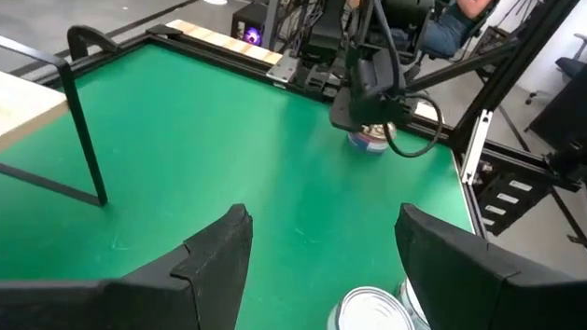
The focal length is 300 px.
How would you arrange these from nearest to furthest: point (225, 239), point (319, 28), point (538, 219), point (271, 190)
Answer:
point (225, 239) < point (271, 190) < point (319, 28) < point (538, 219)

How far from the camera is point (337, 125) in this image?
44.8cm

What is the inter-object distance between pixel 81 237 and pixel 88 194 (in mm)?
61

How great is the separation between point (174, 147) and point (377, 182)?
33.6 centimetres

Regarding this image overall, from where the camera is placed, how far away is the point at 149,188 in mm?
396

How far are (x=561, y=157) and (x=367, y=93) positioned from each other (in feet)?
1.911

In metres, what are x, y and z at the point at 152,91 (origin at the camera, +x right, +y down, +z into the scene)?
(-0.261, -0.136, 0.559)

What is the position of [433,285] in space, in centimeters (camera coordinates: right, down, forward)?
(3.8, 3.3, 8.0)

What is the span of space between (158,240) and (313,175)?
24.8 centimetres

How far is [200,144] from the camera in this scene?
483mm

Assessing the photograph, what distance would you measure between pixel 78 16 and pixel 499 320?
344.2cm

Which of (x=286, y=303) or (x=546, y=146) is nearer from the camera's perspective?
(x=286, y=303)

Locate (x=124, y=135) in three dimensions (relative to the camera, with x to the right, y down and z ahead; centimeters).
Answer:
(-25.7, -4.5, 45.8)

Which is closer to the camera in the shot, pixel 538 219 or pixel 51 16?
pixel 538 219

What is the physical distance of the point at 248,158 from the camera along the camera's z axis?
1.599 feet

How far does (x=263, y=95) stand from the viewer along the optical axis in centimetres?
64.5

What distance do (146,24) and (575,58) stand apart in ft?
13.830

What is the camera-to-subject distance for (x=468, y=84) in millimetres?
3345

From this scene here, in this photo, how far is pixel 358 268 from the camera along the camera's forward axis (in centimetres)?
38.2

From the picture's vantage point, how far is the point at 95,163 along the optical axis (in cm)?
31.4

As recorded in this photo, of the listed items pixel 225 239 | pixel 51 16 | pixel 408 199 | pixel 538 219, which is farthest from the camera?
pixel 51 16

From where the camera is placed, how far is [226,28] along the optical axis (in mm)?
3242

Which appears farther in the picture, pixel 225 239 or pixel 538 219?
pixel 538 219
